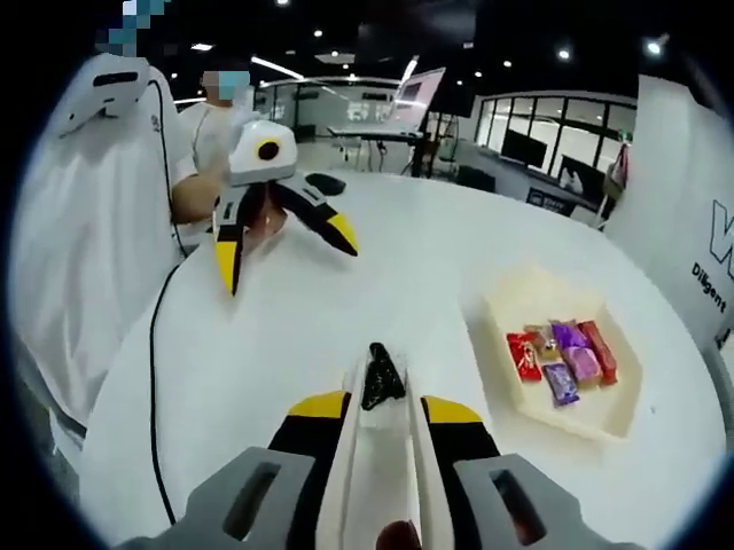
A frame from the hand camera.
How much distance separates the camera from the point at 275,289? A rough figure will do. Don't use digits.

Two hundred thirty millimetres

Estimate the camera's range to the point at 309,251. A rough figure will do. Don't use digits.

Two hundred ninety millimetres

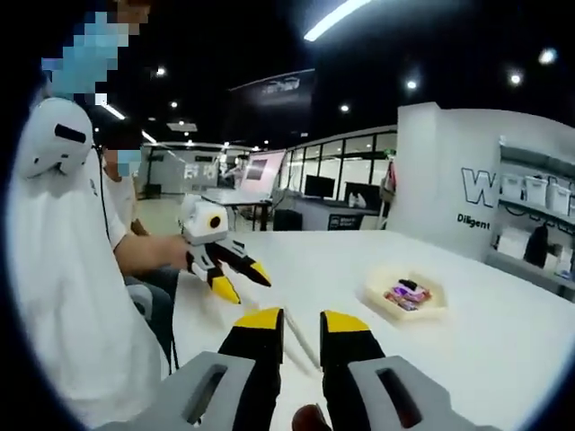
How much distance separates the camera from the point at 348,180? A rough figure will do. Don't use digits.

Four thousand six hundred forty-eight millimetres

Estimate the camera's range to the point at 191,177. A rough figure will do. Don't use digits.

Four thousand five hundred forty-five millimetres

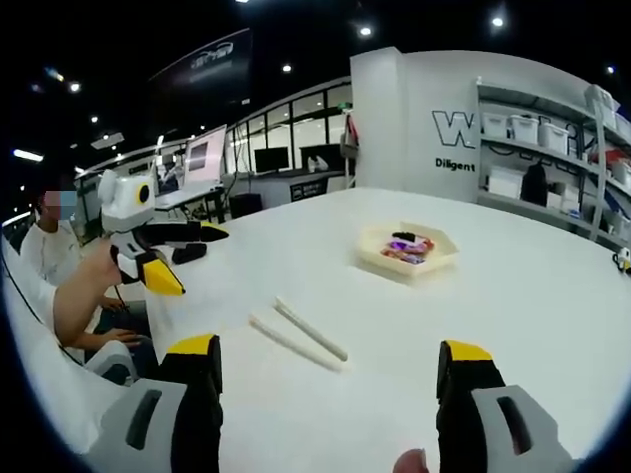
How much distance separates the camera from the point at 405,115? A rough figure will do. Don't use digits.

Two thousand three hundred twenty-five millimetres

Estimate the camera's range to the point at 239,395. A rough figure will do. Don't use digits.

One hundred fifty-two millimetres

